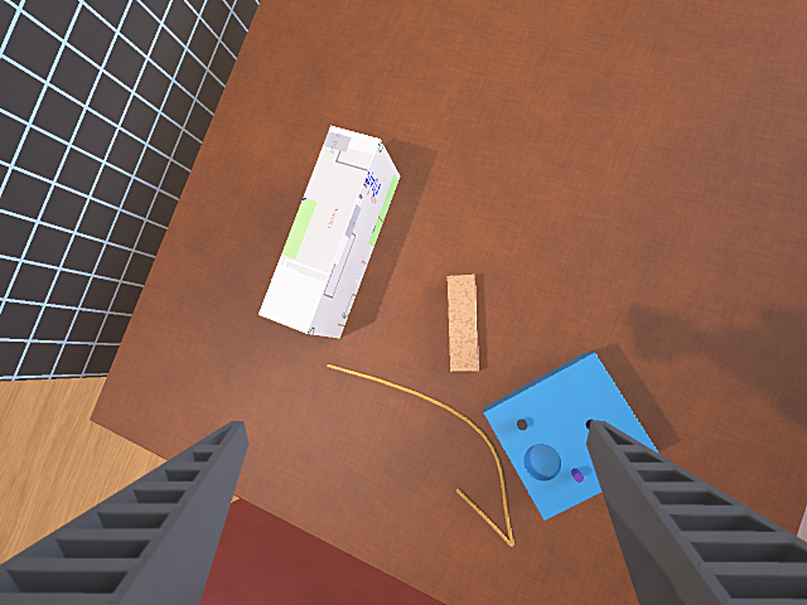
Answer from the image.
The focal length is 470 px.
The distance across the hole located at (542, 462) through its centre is 3.0 cm.
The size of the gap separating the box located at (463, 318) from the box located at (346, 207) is 8.7 cm.
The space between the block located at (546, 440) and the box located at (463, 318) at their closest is 3.3 cm.
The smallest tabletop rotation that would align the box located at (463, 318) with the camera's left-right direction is 89°.
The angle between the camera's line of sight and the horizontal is 77°.
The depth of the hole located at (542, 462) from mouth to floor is 1.1 cm.
